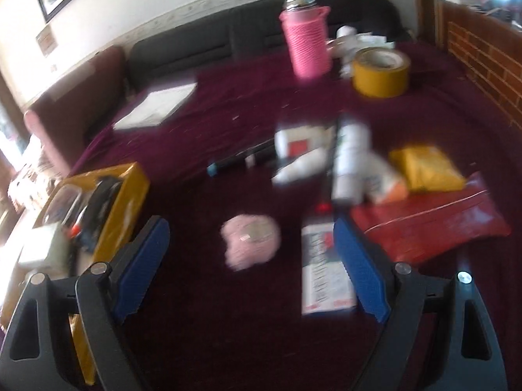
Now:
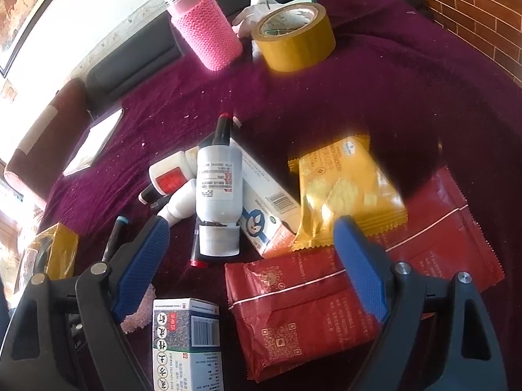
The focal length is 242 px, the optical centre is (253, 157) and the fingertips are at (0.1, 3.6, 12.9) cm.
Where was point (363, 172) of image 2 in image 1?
[443, 162]
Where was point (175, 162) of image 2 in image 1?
[303, 135]
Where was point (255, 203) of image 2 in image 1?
[375, 171]
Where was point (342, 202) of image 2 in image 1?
[435, 174]
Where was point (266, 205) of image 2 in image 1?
[383, 172]
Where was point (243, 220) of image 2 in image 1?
[362, 182]
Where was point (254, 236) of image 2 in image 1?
[372, 191]
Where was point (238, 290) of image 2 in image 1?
[371, 220]
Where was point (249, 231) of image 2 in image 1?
[367, 188]
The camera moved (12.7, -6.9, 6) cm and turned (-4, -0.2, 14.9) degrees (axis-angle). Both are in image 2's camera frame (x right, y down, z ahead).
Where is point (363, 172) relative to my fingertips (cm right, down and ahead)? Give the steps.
Same point in image 1: (443, 162)
Lens distortion: too large to triangulate
Depth ≈ 13.3 cm
Right of the camera ≈ 6.6 cm
Down from the camera ≈ 0.9 cm
Offset = (right, down, depth) − fingertips = (6.6, 0.9, 13.3) − (0.1, 3.6, 12.9) = (6.5, -2.7, 0.4) cm
If I closed now, would that point be between the fingertips? no
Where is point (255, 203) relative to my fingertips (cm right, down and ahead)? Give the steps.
Same point in image 1: (375, 171)
Lens distortion: too large to triangulate
Depth ≈ 17.4 cm
Right of the camera = (x − centre x) × depth ÷ focal length = (255 − 253) × 17.4 ÷ 242 = 0.1 cm
Down from the camera = (y − centre y) × depth ÷ focal length = (203 − 157) × 17.4 ÷ 242 = 3.3 cm
Offset = (right, down, depth) − fingertips = (0.1, 3.3, 17.4) − (0.1, 3.6, 12.9) = (0.0, -0.3, 4.5) cm
If I closed now, would that point be between the fingertips? no
